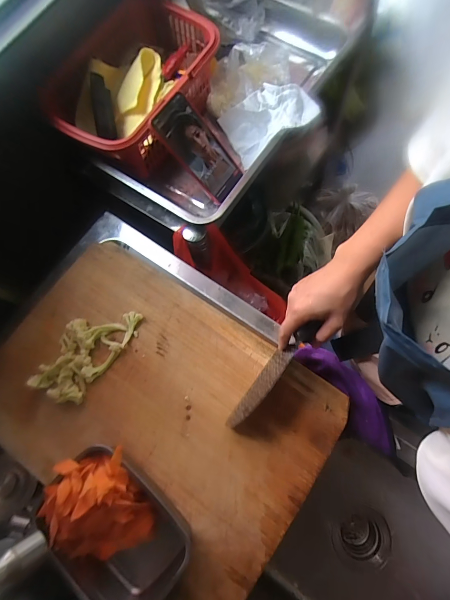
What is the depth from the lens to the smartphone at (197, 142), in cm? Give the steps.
Edge pixels: (163, 108), (233, 188)
Actual size across the line of sight ~ 16.8 cm
Apparent size = sqrt((233 - 163)**2 + (188 - 108)**2) = 106 px
Focal length ~ 310 px
Distance = focal length * actual size / apparent size = 310 * 16.8 / 106 = 49.1 cm
